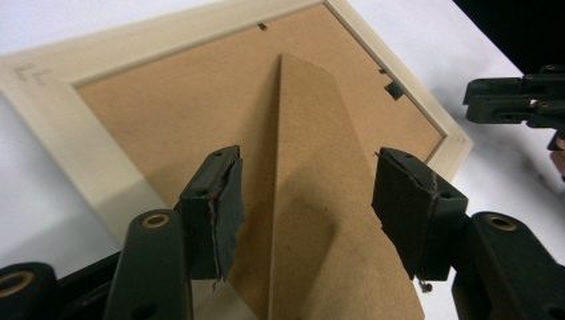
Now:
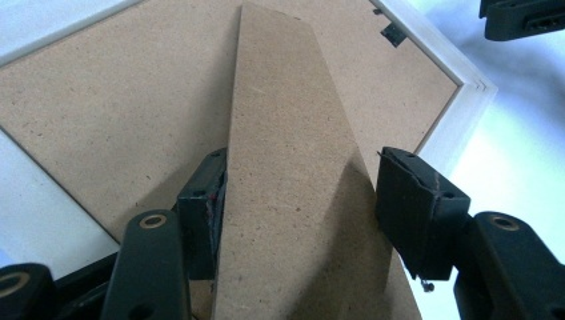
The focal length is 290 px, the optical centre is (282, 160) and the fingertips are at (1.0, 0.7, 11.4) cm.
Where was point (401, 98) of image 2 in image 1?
[399, 140]
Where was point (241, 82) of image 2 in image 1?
[284, 116]
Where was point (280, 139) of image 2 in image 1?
[312, 160]
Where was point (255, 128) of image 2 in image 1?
[294, 151]
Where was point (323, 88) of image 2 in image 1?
[343, 124]
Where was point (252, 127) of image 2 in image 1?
[292, 150]
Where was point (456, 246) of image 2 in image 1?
[454, 246]
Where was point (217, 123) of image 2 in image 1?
[259, 141]
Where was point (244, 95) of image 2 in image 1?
[286, 127]
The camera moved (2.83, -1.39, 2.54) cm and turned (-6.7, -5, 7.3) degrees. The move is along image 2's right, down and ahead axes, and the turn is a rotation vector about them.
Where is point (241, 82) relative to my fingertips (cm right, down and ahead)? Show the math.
In image 1: (284, 116)
Lens distortion: small
Without the rotation = (284, 116) rotated by (6.7, 5, -7.3) degrees = (302, 79)
Parallax in x = 302 - 241 = 61 px
Pixels from centre = 302 - 282 = 20 px
Depth = (focal length · move right - pixels from centre · move ahead) / parallax = (290 · 2.83 - 20 · 2.54) / 61 = (820.7 - 50.8) / 61 = 769.9 / 61 = 12.6 cm
Right of the camera = (x - centre x) · depth / focal length = (241 - 282) · 12.6 / 290 = -1.8 cm
Down from the camera = (y - centre y) · depth / focal length = (82 - 160) · 12.6 / 290 = -3.4 cm
From the fingertips = (right, down, depth) - fingertips = (-1.8, -3.4, 12.6) - (1.0, 0.7, 11.4) = (-2.8, -4.1, 1.2) cm
If I closed now, would that point be between the fingertips? no
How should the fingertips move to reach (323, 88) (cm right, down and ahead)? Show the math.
In image 1: (343, 124)
Lens distortion: small
Without the rotation = (343, 124) rotated by (6.7, 5, -7.3) degrees = (364, 78)
Parallax in x = 364 - 323 = 41 px
Pixels from centre = 364 - 282 = 82 px
Depth = (focal length · move right - pixels from centre · move ahead) / parallax = (290 · 2.83 - 82 · 2.54) / 41 = (820.7 - 208.28) / 41 = 612.42 / 41 = 14.9 cm
Right of the camera = (x - centre x) · depth / focal length = (323 - 282) · 14.9 / 290 = 2.1 cm
Down from the camera = (y - centre y) · depth / focal length = (88 - 160) · 14.9 / 290 = -3.7 cm
From the fingertips = (right, down, depth) - fingertips = (2.1, -3.7, 14.9) - (1.0, 0.7, 11.4) = (1.1, -4.4, 3.5) cm
If I closed now, would that point be between the fingertips? no
